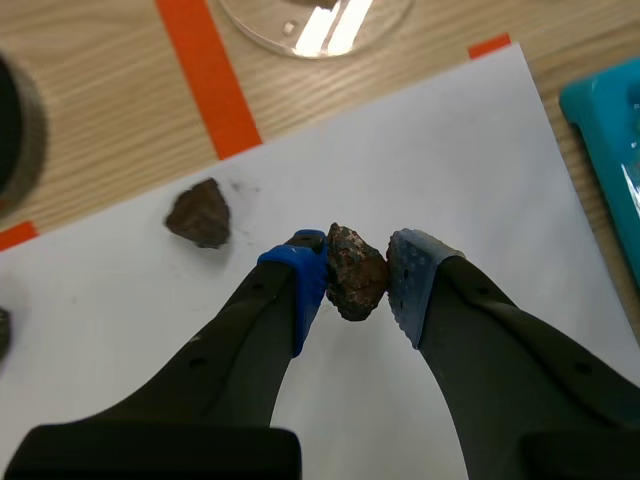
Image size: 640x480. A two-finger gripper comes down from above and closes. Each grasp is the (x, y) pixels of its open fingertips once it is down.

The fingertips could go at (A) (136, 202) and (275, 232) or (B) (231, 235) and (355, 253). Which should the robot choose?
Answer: A

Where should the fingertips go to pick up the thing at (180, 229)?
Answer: [[185, 269], [220, 153]]

